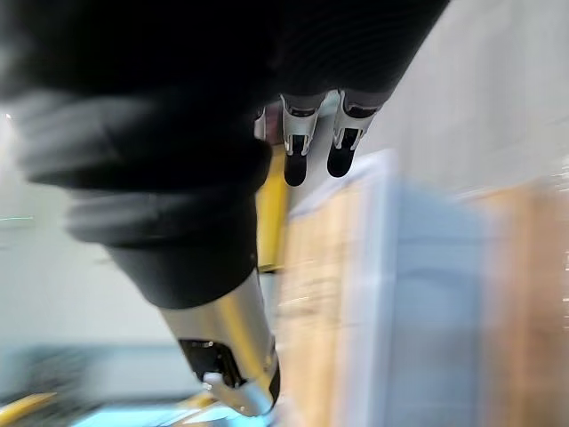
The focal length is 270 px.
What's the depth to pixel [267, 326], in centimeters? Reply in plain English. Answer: About 11.4 cm from the camera.
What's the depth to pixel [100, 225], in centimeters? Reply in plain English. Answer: About 6.2 cm from the camera.
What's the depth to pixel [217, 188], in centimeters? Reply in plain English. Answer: About 6.1 cm from the camera.
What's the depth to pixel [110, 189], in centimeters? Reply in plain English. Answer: About 5.8 cm from the camera.
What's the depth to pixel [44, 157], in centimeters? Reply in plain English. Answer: About 5.2 cm from the camera.
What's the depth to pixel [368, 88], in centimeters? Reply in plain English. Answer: About 8.2 cm from the camera.
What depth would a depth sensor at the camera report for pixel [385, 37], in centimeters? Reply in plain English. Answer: About 6.3 cm.
